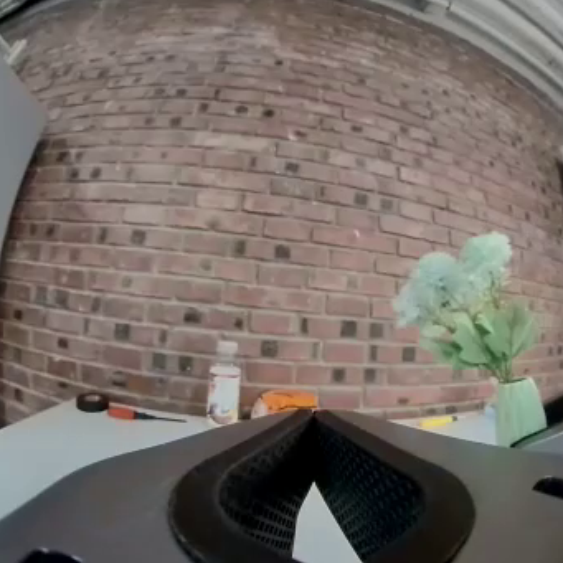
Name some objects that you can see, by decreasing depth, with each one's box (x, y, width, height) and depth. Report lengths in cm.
yellow object: [251, 390, 68, 29], 49.0 cm
clear plastic bottle: [206, 342, 35, 84], 45.3 cm
black tape roll: [76, 393, 33, 20], 39.6 cm
green vase: [495, 378, 51, 69], 18.6 cm

